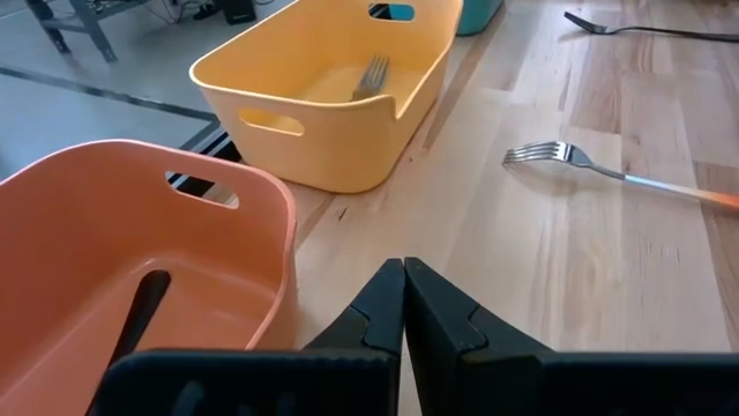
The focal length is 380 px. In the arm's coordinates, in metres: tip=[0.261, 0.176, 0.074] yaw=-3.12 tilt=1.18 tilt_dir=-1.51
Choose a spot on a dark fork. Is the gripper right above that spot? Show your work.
Dark fork: pixel (137, 318)
Spot straight below the gripper: (414, 396)
Error right in the image ≈ -0.147 m
Error up in the image ≈ 0.043 m
Image right, in the arm's axes = (cos(yaw), sin(yaw)) = (cos(-3.12), sin(-3.12)) = (-1.000, -0.022)
Image up, in the arm's axes = (-sin(yaw), cos(yaw)) = (0.022, -1.000)
Move = error right * image right + error up * image up = -0.147 * (-1.000, -0.022) + 0.043 * (0.022, -1.000) = (0.148, -0.040) m
New position = tip + move = (0.261, 0.176) + (0.148, -0.040) = (0.409, 0.136) m
Distance to move = sqrt(0.148^2 + (-0.040)^2) = 0.153 m
Lined up (within 0.02 m)? 0.153 >= 0.02, so no
